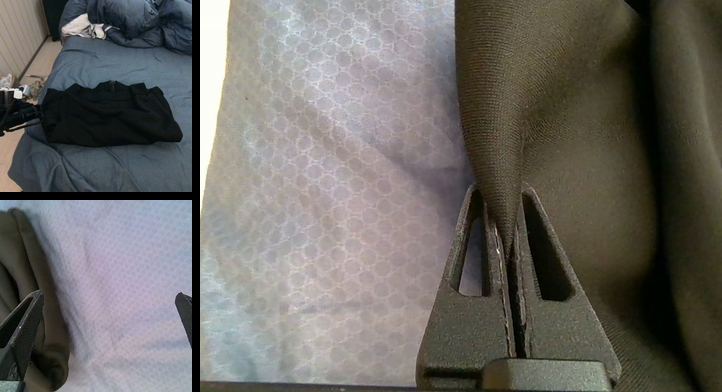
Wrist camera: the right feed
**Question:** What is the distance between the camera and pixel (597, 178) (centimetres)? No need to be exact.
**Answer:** Close to 14 cm.

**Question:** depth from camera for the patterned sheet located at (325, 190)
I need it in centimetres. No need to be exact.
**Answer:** The patterned sheet located at (325, 190) sits about 14 cm away.

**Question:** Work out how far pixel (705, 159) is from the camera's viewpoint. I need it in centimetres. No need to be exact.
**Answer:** Around 14 cm.

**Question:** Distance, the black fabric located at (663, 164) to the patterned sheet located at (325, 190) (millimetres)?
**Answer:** approx 140 mm

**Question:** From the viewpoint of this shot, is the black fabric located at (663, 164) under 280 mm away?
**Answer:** Yep.

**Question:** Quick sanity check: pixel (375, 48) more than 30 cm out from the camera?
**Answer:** Nope.

